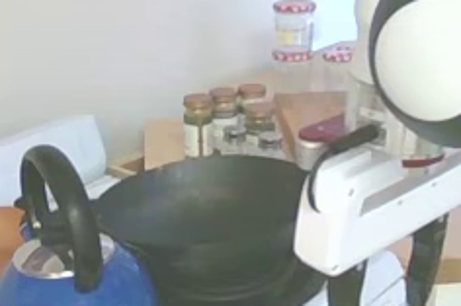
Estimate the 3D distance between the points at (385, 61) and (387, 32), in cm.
1.6
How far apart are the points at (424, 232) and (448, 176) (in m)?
0.06
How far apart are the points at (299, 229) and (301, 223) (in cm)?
0.5
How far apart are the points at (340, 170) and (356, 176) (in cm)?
1.1
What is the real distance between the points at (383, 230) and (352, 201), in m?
0.06
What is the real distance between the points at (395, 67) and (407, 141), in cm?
13.2
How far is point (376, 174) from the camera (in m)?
0.53
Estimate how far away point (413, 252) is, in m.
0.64
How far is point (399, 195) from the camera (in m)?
0.56
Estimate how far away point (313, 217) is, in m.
0.53
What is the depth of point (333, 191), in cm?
51.6
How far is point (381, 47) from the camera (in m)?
0.42
